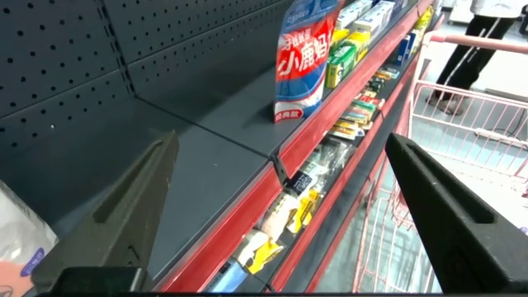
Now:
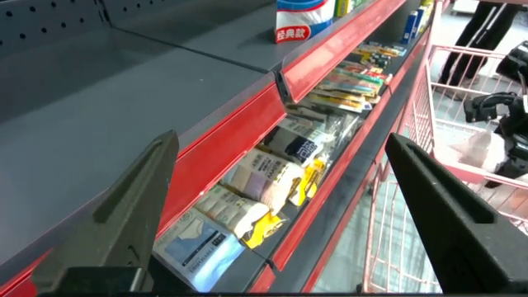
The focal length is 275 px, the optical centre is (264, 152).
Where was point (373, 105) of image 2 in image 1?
[365, 131]
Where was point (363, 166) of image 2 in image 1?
[358, 182]
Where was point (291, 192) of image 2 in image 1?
[288, 221]
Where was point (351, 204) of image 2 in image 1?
[347, 217]
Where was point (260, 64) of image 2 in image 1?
[261, 148]
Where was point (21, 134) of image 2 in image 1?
[81, 218]
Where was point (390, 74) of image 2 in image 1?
[383, 99]
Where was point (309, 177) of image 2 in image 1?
[305, 207]
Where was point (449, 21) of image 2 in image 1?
[446, 31]
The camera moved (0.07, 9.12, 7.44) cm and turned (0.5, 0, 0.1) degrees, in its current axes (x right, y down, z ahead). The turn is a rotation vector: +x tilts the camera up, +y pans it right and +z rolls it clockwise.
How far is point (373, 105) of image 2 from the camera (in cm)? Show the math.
Match in image 1: (365, 131)
Lens distortion: small
With the camera's turn undone = (365, 131) rotated by (-0.5, 0, -0.1) degrees = (365, 133)
Disparity in y = 133 - 105 = 28 px
Pixels from centre = 133 - 152 = -19 px
Depth = (focal length × move down - pixels from centre × move ahead) / disparity = (275 × 9.12 - (-19) × 7.44) / 28 = (2508 - (-141.36)) / 28 = 2649.36 / 28 = 94.6 cm
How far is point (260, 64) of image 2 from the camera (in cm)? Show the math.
Match in image 1: (261, 148)
Lens distortion: small
With the camera's turn undone = (261, 148) rotated by (-0.5, 0, -0.1) degrees = (261, 150)
Disparity in y = 150 - 64 = 86 px
Pixels from centre = 150 - 152 = -2 px
Depth = (focal length × move down - pixels from centre × move ahead) / disparity = (275 × 9.12 - (-2) × 7.44) / 86 = (2508 - (-14.88)) / 86 = 2522.88 / 86 = 29.3 cm
